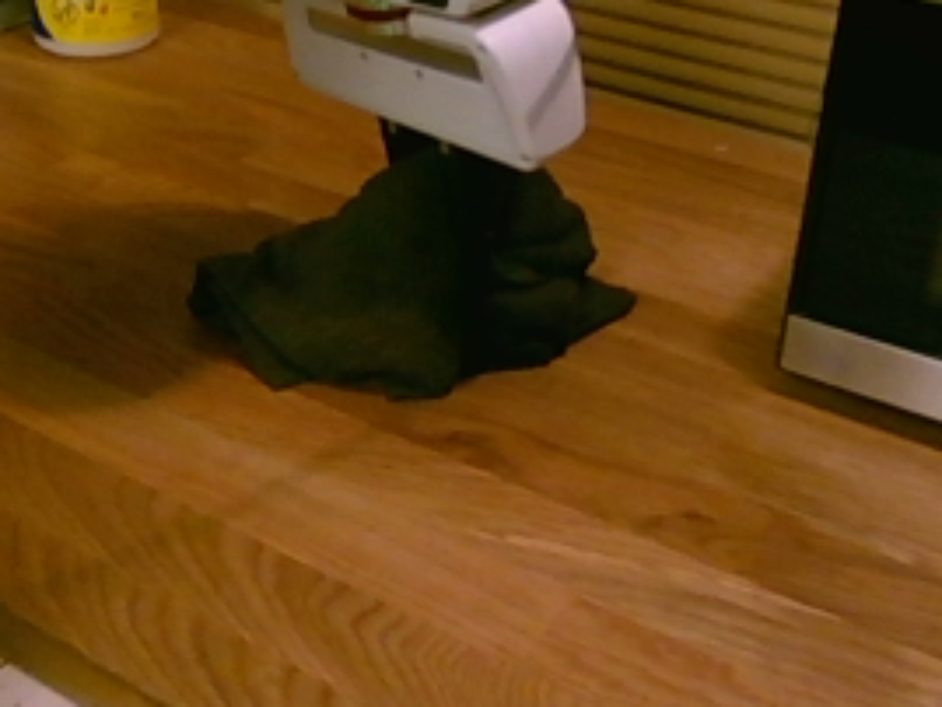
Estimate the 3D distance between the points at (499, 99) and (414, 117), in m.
0.074
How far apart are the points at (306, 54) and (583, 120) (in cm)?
18.4
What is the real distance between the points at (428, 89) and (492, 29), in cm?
7.4
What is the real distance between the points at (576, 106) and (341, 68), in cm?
15.1
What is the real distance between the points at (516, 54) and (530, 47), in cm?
0.8
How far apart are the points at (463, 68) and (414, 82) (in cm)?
4.1
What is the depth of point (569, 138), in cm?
63.0
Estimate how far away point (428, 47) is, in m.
0.656
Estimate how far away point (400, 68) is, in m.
0.680
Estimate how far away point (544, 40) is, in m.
0.610
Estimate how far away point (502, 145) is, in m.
0.639
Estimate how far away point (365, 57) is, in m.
0.702
